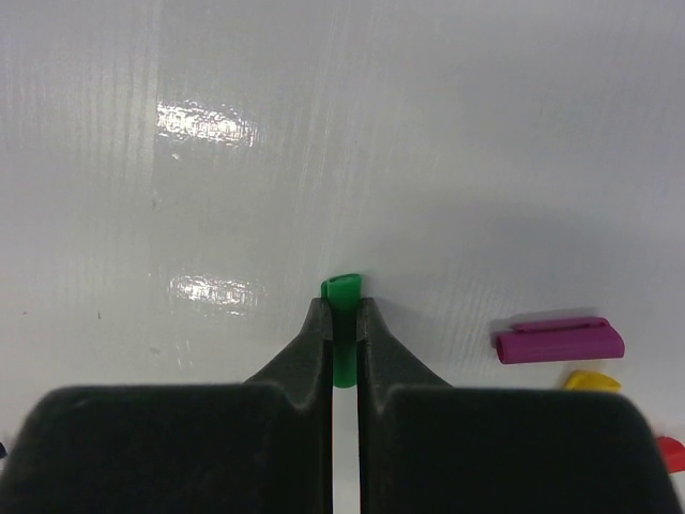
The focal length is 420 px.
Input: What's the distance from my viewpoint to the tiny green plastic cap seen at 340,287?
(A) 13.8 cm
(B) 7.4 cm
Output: A
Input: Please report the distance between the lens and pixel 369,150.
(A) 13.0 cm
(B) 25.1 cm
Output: A
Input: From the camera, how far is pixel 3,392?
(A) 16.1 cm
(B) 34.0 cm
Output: A
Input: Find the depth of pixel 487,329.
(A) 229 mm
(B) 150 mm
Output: B
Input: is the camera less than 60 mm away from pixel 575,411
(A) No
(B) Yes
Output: B
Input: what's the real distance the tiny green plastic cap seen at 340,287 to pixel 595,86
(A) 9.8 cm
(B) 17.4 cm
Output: A
